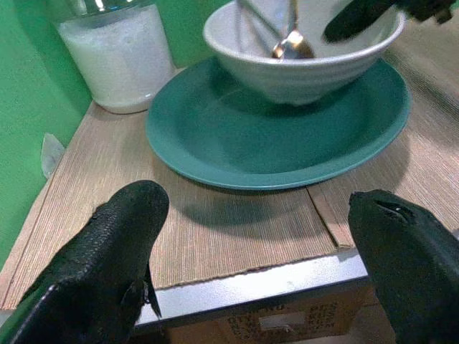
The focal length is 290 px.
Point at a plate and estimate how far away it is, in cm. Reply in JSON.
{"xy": [237, 140], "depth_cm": 26.9}
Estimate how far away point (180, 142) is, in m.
0.259
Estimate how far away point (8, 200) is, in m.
0.238
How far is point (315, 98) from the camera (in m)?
0.239
